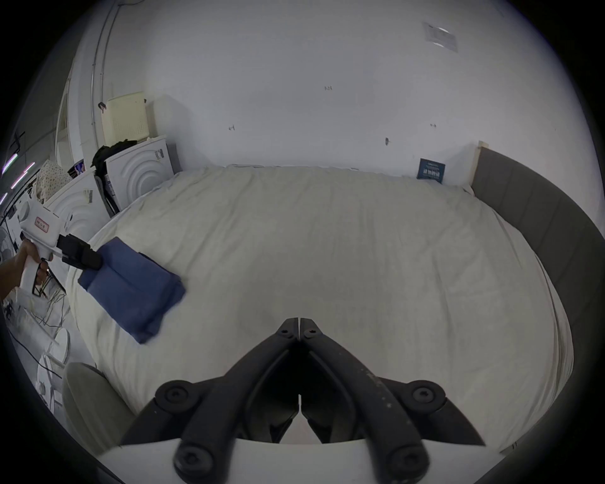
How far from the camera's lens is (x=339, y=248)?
0.384 m

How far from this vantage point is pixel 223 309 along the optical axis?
271 millimetres

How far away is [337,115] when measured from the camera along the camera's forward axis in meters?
0.820

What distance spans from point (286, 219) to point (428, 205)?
20.24 inches

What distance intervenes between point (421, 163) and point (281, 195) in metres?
0.866

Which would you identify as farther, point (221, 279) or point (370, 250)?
point (370, 250)

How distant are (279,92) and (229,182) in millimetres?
628

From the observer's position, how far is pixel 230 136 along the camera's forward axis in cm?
101.8

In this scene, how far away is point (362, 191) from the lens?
0.634 meters

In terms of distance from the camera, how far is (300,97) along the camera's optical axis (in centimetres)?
79.5

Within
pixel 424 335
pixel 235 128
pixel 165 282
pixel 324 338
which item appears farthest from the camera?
pixel 235 128

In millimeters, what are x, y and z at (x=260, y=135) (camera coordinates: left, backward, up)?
(265, -984, 673)

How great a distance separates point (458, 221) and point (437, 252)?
0.254 meters

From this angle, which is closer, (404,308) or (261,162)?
(404,308)

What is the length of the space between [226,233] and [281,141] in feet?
2.660

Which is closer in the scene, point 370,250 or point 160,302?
point 160,302

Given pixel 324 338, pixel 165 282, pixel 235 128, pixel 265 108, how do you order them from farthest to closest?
1. pixel 235 128
2. pixel 265 108
3. pixel 165 282
4. pixel 324 338

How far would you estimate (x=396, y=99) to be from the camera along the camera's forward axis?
671mm

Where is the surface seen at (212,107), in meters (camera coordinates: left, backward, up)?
(0.622, -0.898, 0.926)

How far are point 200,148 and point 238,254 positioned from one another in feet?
4.044

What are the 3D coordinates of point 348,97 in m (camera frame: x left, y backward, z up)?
(-0.249, -0.741, 0.783)

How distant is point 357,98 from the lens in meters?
0.731

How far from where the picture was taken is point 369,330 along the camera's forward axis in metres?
0.241
